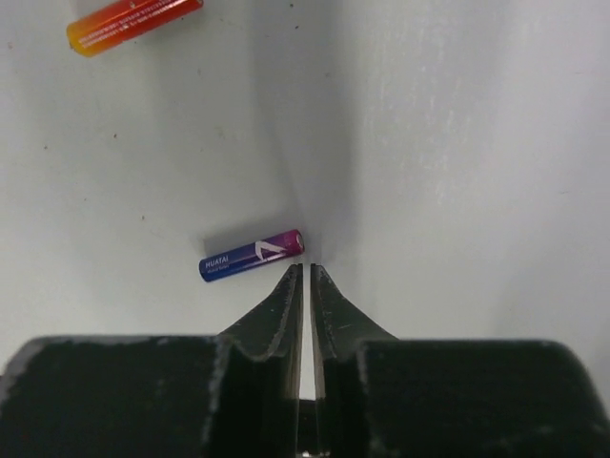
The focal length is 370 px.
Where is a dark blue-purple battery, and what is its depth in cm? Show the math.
Position in the image: (284, 245)
Edges: (201, 271), (302, 240)
Size in the image = √((302 − 201)² + (271 − 240)²) = 106 px
Actual size ≈ 4.4 cm
Distance = focal length × actual size ÷ size in the image = 370 × 4.4 ÷ 106 = 15.4 cm
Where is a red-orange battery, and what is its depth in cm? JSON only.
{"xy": [124, 19], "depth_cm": 11.3}
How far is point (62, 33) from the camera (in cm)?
12.5
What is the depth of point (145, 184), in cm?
14.8
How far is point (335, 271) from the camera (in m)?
0.16
